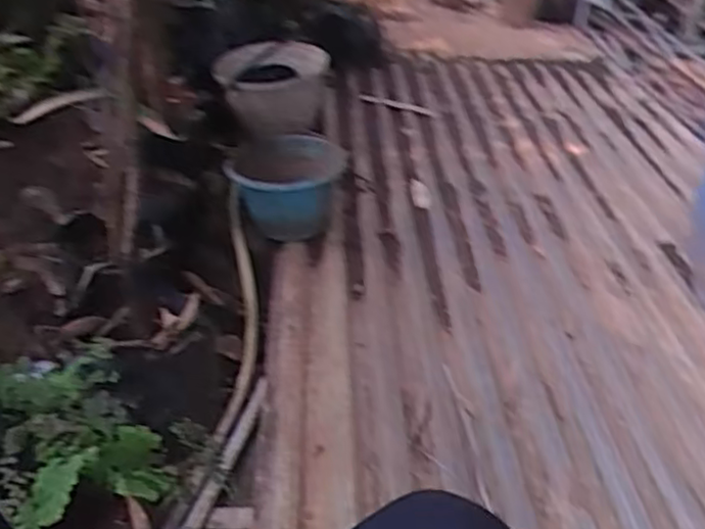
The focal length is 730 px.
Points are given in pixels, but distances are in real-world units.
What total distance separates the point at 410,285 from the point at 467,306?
11.7 centimetres

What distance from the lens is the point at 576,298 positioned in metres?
1.406

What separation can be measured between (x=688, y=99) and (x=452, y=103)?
28.83 inches

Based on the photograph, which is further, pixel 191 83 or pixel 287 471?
pixel 191 83

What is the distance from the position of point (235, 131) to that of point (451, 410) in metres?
0.837

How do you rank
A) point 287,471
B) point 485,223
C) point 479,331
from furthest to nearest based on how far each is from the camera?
point 485,223 → point 479,331 → point 287,471

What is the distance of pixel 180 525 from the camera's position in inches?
36.24

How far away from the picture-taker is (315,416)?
3.692 ft

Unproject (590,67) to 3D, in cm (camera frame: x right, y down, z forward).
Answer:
(85.3, -70.6, 261.8)

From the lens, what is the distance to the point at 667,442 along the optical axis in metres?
1.139

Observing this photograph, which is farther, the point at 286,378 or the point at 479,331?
the point at 479,331

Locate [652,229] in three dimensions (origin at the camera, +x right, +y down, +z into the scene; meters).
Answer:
(0.680, -0.080, 1.653)

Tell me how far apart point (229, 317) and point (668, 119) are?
4.865 ft

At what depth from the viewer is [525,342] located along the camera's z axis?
4.250 ft

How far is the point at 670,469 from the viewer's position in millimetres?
1095

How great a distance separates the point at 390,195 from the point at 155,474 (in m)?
1.016

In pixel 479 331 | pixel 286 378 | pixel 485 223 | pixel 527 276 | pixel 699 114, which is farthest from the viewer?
pixel 699 114

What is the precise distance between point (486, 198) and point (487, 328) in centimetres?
50.5

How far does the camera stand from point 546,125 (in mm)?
2142

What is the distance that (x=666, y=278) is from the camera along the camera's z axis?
4.900 ft

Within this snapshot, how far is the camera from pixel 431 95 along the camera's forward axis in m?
2.241

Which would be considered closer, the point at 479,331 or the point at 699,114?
the point at 479,331

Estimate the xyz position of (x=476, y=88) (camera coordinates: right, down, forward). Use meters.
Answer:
(0.376, -0.533, 2.207)
